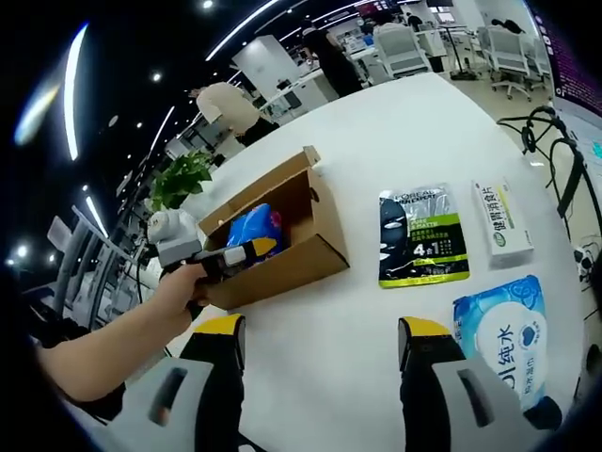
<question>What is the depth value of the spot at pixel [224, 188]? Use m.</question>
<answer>0.886</answer>
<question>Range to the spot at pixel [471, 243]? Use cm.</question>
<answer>19.5</answer>
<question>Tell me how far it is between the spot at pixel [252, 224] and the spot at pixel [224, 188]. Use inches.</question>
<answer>27.0</answer>
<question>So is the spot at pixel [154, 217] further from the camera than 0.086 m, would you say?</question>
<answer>yes</answer>
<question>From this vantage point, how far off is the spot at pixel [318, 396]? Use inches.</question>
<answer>7.3</answer>
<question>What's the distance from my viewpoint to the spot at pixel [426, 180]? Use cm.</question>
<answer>29.0</answer>
